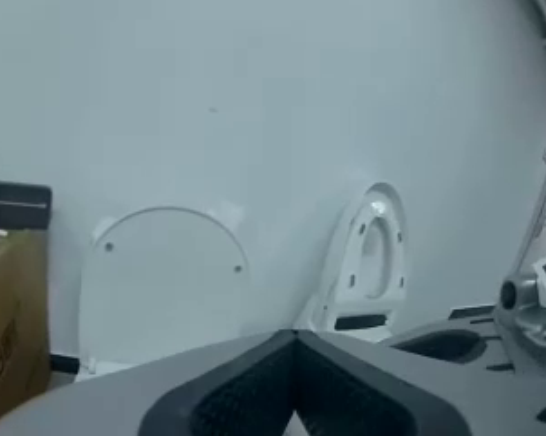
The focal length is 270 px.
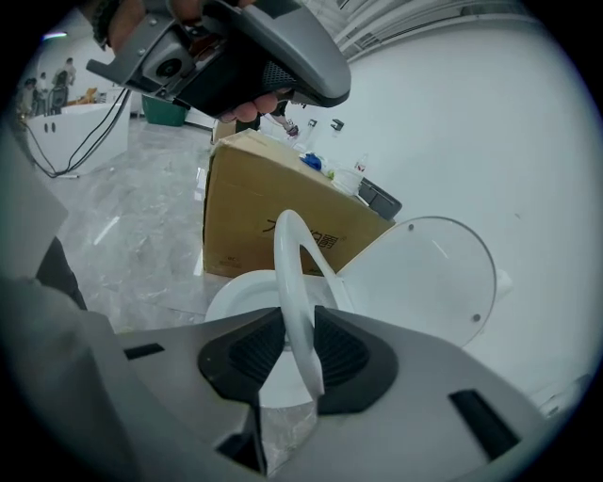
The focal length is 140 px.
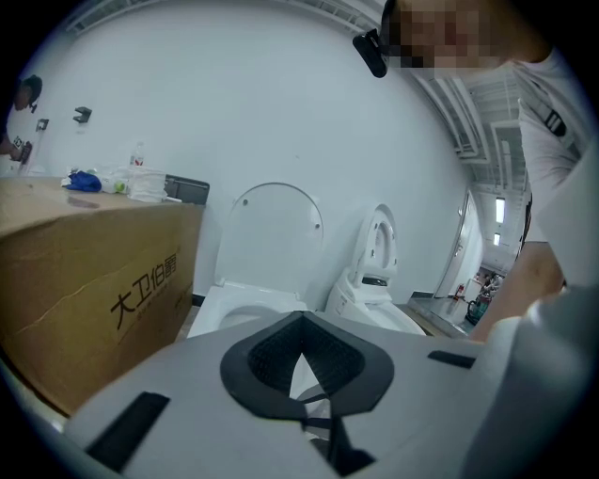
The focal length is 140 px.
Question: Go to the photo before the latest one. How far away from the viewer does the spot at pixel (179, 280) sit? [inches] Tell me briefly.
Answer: I'd estimate 22.8 inches.

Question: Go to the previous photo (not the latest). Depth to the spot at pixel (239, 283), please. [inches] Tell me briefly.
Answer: The camera is 13.8 inches from the spot at pixel (239, 283).

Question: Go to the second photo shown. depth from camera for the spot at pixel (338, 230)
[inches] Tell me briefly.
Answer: Close to 24.8 inches.

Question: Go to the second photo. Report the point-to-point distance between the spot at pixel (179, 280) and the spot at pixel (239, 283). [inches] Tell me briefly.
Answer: It's about 20.5 inches.

